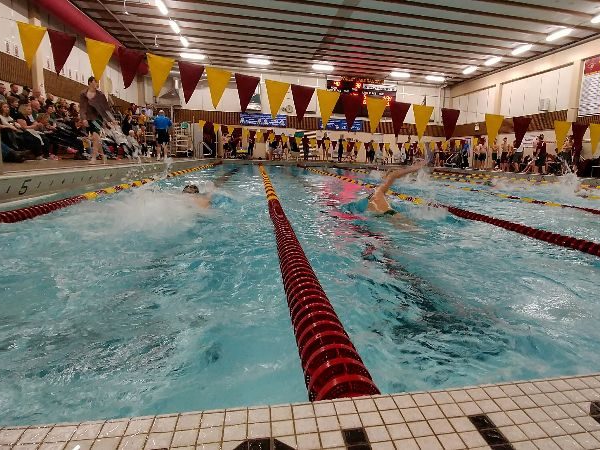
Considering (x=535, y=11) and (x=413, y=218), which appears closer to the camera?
(x=413, y=218)

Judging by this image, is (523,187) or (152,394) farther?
(523,187)

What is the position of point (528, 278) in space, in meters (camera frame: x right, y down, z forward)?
(1.65, 0.39, 3.08)

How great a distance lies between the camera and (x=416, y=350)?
6.56ft

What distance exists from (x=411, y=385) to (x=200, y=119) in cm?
2247

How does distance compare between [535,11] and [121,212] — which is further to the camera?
[535,11]

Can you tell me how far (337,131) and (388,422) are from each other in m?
23.7

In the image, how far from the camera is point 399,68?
19.2 meters

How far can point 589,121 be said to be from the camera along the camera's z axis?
14781 mm

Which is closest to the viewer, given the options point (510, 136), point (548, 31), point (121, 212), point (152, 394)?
point (152, 394)

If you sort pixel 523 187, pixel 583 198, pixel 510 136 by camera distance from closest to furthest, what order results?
pixel 583 198 < pixel 523 187 < pixel 510 136

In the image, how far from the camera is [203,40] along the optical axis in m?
16.5

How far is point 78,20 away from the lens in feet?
43.4

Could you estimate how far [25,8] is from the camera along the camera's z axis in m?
11.9

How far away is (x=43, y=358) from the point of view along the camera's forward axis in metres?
1.90

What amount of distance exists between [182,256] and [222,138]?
17.8 m

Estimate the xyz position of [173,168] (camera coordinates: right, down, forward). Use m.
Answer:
(-3.33, -1.51, 12.21)

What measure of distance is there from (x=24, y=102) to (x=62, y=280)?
7.59 meters

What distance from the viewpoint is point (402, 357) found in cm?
194

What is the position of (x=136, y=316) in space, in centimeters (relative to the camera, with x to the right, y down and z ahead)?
(-83, 47, 238)

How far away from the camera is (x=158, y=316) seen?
2.39 meters

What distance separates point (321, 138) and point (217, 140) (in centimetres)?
586

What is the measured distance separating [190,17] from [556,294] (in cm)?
1398
